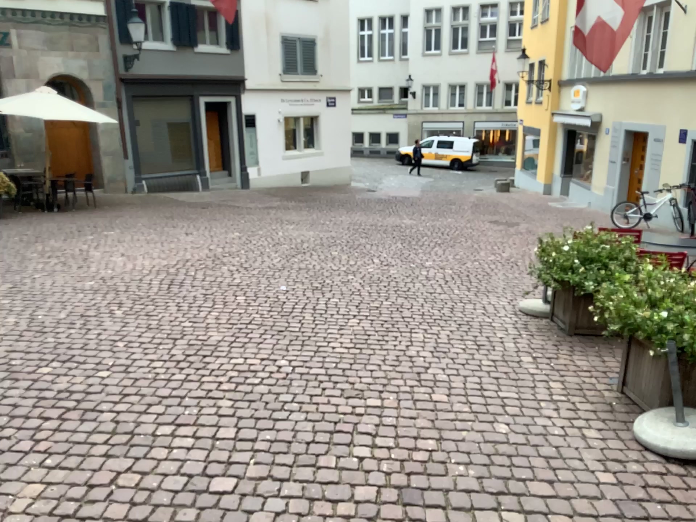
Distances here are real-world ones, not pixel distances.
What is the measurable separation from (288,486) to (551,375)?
2138mm

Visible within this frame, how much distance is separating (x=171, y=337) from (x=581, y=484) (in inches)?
115

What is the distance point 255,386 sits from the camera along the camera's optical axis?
3.46m

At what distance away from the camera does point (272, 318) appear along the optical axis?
4.82m

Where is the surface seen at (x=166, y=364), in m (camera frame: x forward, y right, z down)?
(3.72, -1.16, 0.68)

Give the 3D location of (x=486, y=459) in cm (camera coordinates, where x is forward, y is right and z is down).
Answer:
(274, 70, 96)

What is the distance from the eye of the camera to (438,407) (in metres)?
3.27

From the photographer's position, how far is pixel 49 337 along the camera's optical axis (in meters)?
4.10

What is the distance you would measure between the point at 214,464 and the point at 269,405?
0.65 metres

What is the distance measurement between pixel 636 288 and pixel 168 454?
2688 mm

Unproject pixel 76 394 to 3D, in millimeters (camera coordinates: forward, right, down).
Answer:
(3240, -1518, 759)

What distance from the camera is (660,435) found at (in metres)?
2.85

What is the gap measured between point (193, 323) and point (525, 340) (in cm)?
266

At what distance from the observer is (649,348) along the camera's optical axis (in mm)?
3213

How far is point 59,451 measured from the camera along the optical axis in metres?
2.66

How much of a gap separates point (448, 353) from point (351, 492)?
1.89 metres

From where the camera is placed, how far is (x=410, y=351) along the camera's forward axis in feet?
13.7

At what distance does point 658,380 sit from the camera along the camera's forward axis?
3.24 metres
